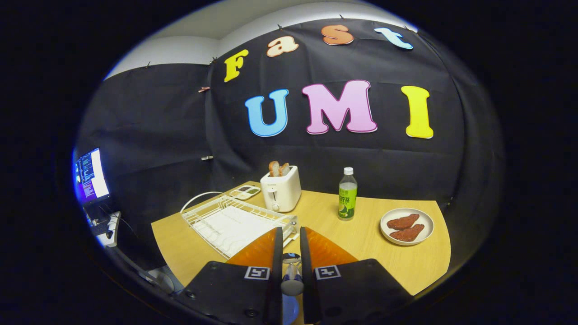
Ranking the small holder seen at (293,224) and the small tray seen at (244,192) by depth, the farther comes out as the small tray.
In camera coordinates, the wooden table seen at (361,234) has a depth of 38.9 centimetres.
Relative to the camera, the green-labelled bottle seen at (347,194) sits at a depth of 44.3 centimetres.
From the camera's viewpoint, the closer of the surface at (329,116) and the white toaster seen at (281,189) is the white toaster seen at (281,189).
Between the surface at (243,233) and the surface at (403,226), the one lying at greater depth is the surface at (243,233).
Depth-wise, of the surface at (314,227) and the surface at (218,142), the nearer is the surface at (314,227).
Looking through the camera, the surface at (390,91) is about 48.9 centimetres away.
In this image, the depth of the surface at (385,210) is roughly 48.0 centimetres.
